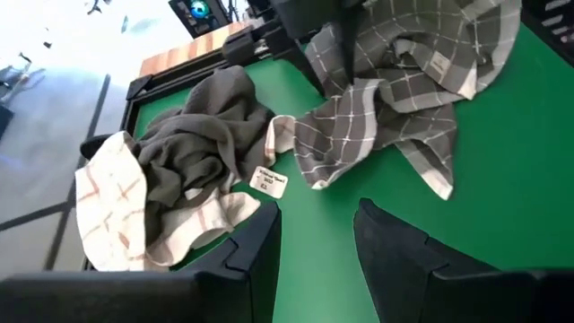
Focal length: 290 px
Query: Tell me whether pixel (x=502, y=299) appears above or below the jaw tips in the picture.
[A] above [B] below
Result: B
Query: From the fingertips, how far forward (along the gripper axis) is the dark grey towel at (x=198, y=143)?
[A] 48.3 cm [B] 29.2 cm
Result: B
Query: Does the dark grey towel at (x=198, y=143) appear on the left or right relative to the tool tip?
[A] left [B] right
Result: A
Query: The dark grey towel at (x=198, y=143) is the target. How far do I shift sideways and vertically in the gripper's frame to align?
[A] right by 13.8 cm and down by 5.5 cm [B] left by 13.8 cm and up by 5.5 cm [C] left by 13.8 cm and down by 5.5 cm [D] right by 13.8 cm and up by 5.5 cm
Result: C
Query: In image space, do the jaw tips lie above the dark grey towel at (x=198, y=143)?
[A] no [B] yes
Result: A
